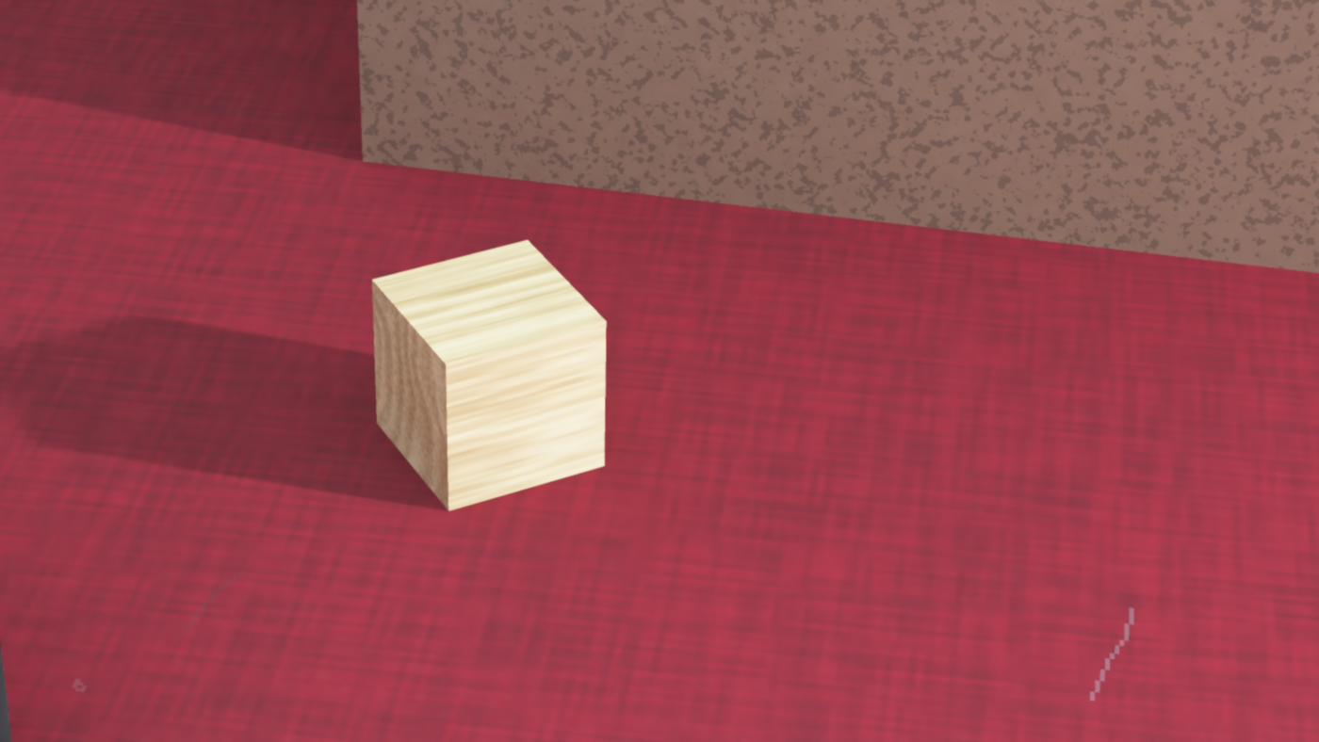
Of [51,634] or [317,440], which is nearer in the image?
[51,634]

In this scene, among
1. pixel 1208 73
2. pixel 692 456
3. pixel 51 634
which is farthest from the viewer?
pixel 1208 73

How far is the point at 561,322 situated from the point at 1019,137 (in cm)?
10.3

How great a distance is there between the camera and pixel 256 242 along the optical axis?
1.746 feet

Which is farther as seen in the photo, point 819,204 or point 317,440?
point 819,204

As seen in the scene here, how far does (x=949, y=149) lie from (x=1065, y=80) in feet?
0.08

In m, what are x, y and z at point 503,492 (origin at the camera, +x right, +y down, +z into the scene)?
(-0.023, 0.018, 0.472)

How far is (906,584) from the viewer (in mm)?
456

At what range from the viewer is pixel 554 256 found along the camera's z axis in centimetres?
53.0

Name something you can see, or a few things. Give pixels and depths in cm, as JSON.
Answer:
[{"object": "block", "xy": [489, 373], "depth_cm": 45.9}]

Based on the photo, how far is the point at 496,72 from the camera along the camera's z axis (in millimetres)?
541

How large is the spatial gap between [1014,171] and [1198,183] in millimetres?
31

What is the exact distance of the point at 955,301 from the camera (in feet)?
1.71

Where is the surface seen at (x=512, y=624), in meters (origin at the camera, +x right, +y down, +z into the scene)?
(-0.021, 0.036, 0.446)

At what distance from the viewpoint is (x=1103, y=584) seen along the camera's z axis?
457mm

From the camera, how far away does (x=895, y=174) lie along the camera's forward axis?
0.54 meters

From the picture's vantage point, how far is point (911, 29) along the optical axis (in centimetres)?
52.1
